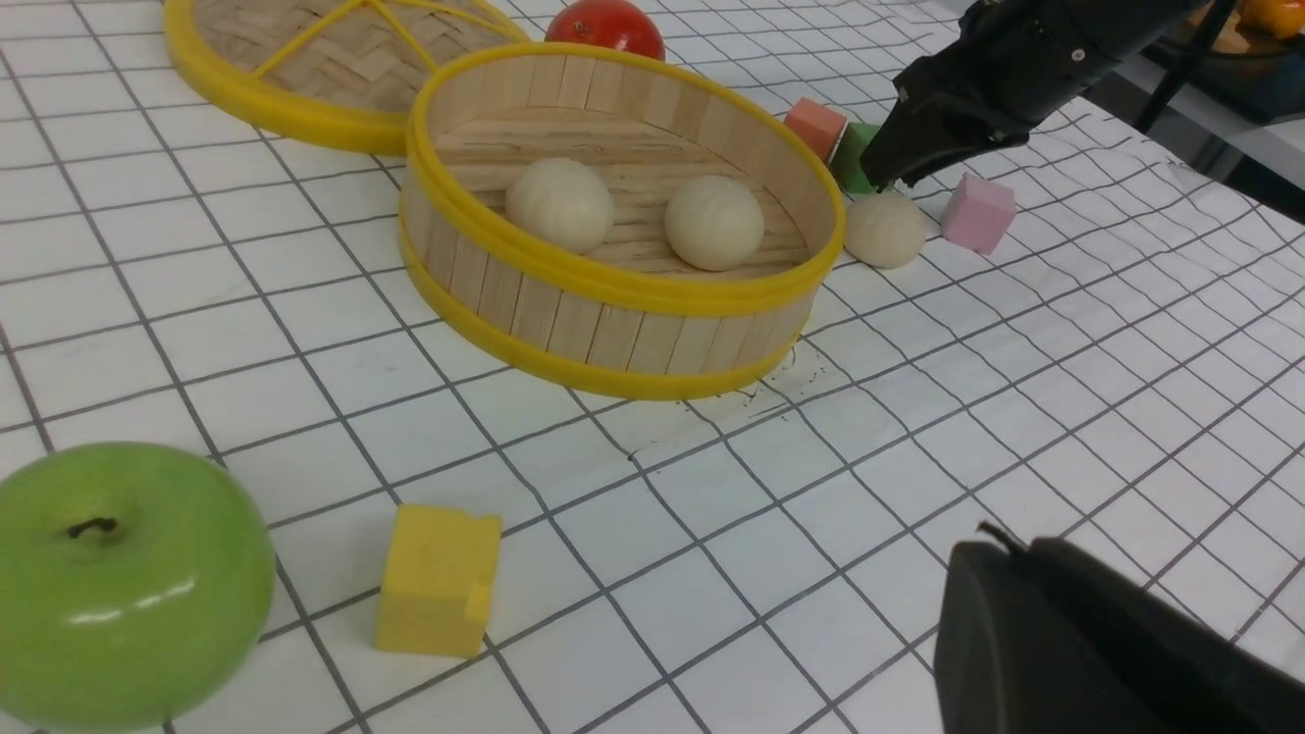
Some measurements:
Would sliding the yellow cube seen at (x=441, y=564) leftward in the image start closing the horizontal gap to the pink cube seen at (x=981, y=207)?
No.

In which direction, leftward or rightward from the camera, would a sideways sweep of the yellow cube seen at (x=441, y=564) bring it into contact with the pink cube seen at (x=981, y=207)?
Rightward.

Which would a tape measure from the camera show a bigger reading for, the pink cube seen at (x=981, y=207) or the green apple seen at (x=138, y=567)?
The pink cube.

